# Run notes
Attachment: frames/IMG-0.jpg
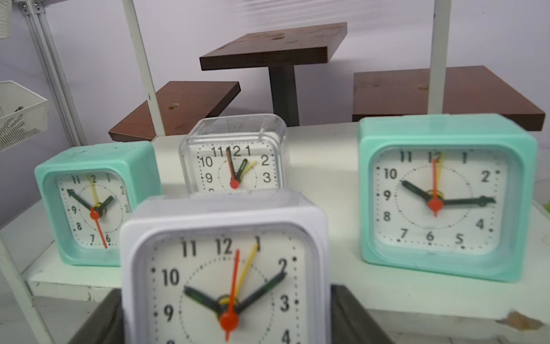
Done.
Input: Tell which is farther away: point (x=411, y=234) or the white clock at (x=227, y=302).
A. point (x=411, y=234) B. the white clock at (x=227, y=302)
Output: A
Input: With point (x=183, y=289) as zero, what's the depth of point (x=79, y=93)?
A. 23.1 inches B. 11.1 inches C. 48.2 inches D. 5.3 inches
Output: A
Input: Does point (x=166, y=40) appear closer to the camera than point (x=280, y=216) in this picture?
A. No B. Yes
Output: A
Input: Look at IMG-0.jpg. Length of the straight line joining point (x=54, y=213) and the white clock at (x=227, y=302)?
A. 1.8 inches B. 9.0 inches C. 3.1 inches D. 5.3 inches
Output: D
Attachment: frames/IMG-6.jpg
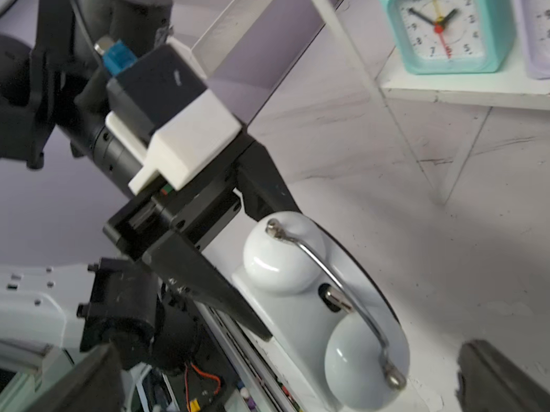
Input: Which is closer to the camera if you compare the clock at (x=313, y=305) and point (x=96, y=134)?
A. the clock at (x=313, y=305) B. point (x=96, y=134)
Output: A
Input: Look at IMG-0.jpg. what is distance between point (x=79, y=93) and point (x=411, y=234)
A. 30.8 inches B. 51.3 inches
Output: A
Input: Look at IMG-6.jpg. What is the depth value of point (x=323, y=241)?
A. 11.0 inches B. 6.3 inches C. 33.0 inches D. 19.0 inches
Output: B
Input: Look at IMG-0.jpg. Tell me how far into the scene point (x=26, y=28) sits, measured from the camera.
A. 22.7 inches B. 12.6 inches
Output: A
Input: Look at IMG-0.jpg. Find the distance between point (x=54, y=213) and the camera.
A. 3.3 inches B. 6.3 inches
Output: B
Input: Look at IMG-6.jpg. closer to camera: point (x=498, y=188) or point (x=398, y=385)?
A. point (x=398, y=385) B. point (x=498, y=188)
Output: A
